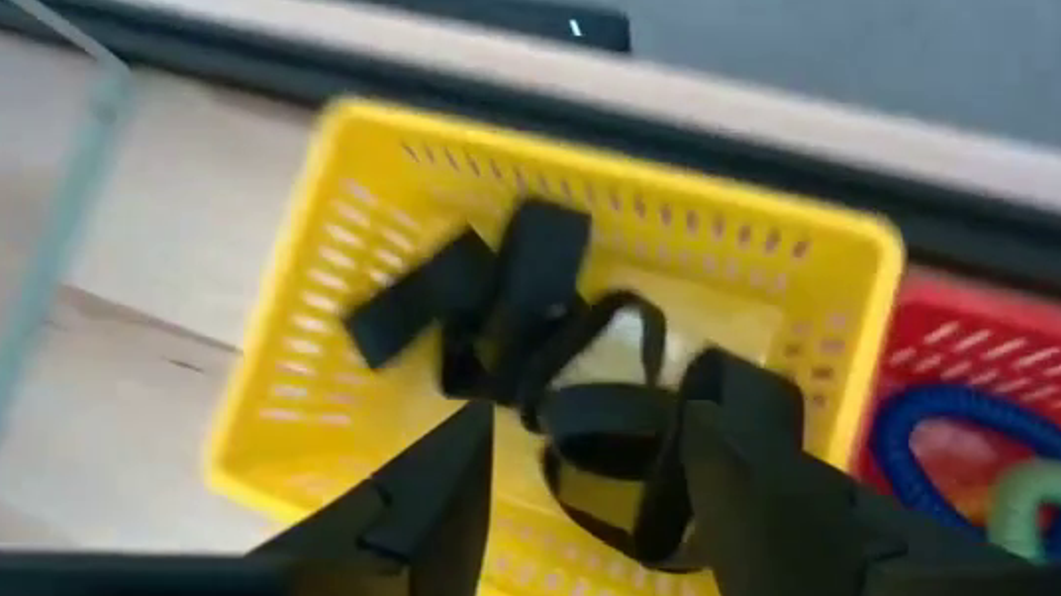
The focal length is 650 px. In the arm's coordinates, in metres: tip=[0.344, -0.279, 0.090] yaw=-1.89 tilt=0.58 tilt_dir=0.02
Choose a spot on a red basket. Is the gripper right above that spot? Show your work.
Red basket: pixel (1036, 351)
Where the gripper would land: (619, 427)
Gap right in the image: about 0.095 m
Gap up in the image: about 0.017 m
Image right, in the arm's axes = (cos(yaw), sin(yaw)) = (cos(-1.89), sin(-1.89)) = (-0.314, -0.949)
Image up, in the arm's axes = (-sin(yaw), cos(yaw)) = (0.949, -0.314)
Move = gap right * image right + gap up * image up = 0.095 * (-0.314, -0.949) + 0.017 * (0.949, -0.314) = (-0.014, -0.095) m
Goal = tip + move = (0.344, -0.279) + (-0.014, -0.095) = (0.330, -0.374) m
Length of the move = sqrt((-0.014)^2 + (-0.095)^2) = 0.096 m
Lined up (within 0.02 m)? 0.096 >= 0.02, so no
